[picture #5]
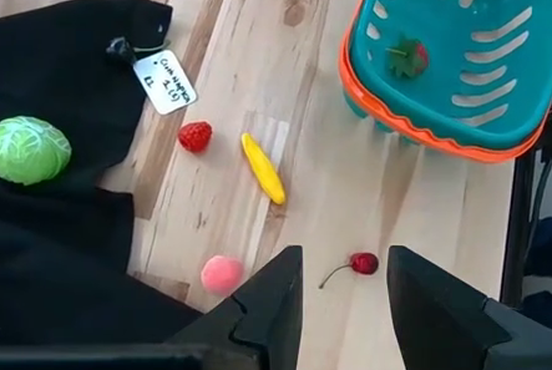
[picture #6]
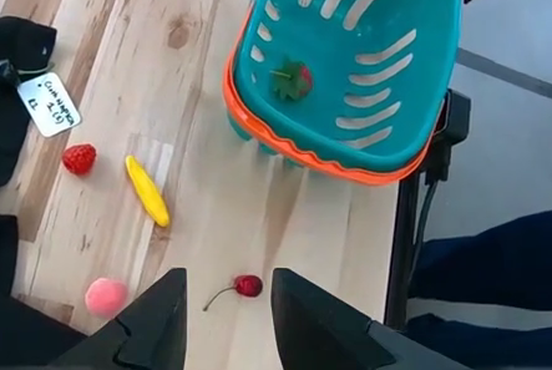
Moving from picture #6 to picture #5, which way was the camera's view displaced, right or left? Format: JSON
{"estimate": "left"}
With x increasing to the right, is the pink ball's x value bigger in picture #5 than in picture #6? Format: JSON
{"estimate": "yes"}
